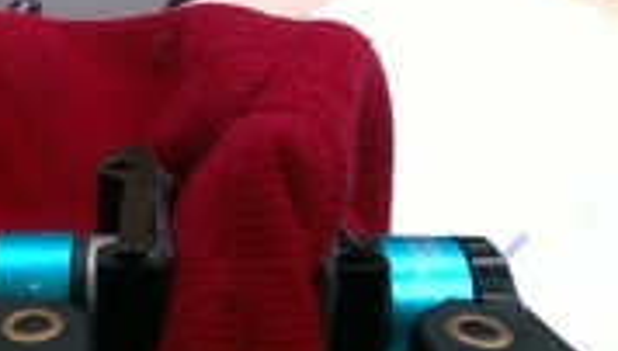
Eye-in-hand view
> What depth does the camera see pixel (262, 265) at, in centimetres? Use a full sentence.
Pixel (262, 265) sits 8.0cm from the camera.
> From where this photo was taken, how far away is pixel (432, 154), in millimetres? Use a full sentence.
Measured from the camera, pixel (432, 154) is 430mm away.
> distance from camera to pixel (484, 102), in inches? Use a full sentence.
The estimated depth of pixel (484, 102) from the camera is 18.8in.
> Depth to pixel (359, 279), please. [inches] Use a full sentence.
The camera sees pixel (359, 279) at a depth of 3.5in.
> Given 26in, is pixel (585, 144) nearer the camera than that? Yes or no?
Yes.
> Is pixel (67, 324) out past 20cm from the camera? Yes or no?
No.
